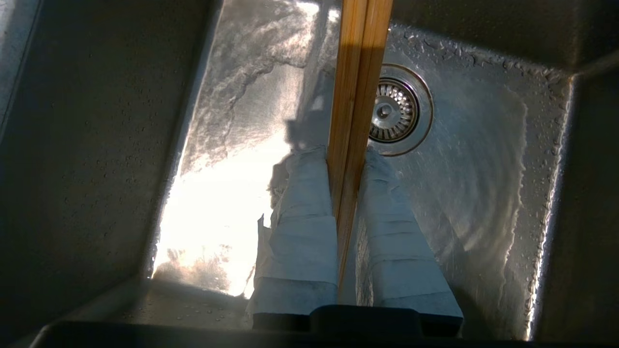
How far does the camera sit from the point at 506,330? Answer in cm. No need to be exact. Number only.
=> 38
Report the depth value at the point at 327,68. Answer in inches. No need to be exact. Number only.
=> 15
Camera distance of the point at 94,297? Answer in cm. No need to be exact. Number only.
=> 27
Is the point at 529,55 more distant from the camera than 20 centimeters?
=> yes
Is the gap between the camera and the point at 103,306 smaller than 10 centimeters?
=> no
